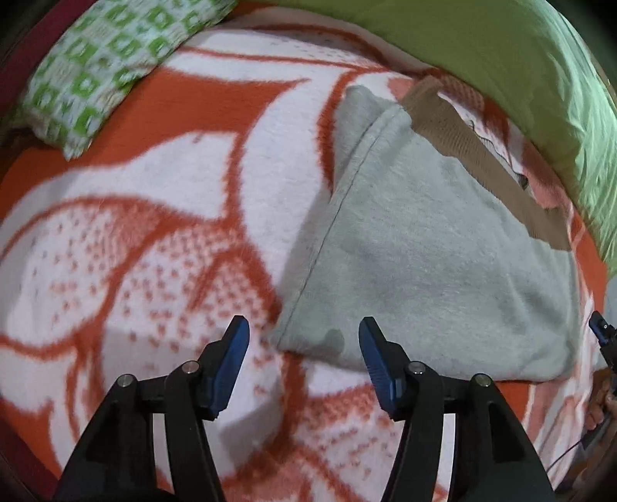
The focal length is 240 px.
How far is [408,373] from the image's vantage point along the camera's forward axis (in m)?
0.066

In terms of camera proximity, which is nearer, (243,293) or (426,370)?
(426,370)

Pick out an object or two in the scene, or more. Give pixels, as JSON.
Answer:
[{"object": "brown waistband", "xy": [482, 155]}, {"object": "small grey garment", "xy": [432, 247]}]

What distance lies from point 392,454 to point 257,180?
0.700ft

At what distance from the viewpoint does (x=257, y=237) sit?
14.6 centimetres

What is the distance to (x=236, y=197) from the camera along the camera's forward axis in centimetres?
15.2

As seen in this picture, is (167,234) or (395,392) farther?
(167,234)

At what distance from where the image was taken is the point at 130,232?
130mm

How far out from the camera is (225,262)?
13.7 centimetres

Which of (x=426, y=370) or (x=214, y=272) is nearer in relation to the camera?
(x=426, y=370)

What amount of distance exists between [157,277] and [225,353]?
0.080 meters

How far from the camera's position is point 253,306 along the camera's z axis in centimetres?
13.2

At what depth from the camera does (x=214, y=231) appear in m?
0.142

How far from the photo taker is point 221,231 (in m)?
0.143

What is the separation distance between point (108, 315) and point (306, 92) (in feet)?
0.821

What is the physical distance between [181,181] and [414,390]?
180 millimetres

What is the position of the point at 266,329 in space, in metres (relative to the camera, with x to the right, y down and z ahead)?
(-0.022, 0.040, 0.130)

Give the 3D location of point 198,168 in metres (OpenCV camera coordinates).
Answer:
(-0.078, -0.067, 0.153)
